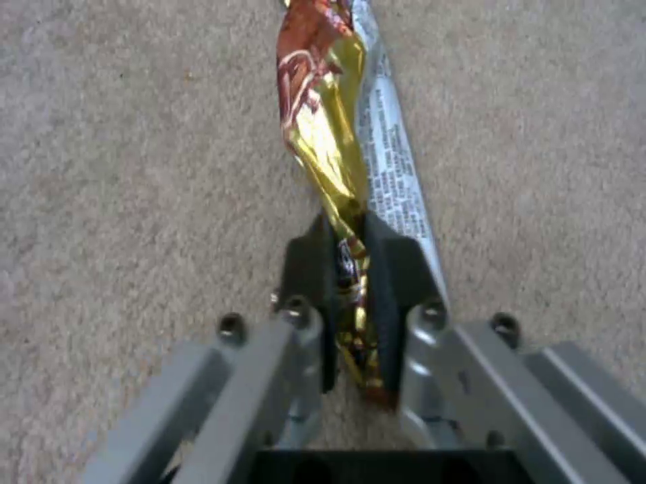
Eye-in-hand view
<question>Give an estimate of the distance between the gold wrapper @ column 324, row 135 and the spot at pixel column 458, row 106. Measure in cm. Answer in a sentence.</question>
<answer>Measured point to point, the gold wrapper @ column 324, row 135 and the spot at pixel column 458, row 106 are 9.7 centimetres apart.</answer>
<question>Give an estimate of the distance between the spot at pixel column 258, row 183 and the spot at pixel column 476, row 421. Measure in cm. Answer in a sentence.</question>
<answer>Measured point to point, the spot at pixel column 258, row 183 and the spot at pixel column 476, row 421 are 11.9 centimetres apart.</answer>
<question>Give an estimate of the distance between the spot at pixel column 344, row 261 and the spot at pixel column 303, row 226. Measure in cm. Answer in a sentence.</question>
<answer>Measured point to point, the spot at pixel column 344, row 261 and the spot at pixel column 303, row 226 are 3.6 centimetres apart.</answer>
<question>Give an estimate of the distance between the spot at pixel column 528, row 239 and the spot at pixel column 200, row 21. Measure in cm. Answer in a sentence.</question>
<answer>Measured point to point, the spot at pixel column 528, row 239 and the spot at pixel column 200, row 21 are 19.5 centimetres apart.</answer>
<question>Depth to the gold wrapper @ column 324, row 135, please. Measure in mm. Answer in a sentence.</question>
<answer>The gold wrapper @ column 324, row 135 has a depth from the camera of 123 millimetres.</answer>
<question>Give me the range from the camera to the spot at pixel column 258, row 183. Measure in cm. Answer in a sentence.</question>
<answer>From the lens, the spot at pixel column 258, row 183 is about 15.7 centimetres away.</answer>
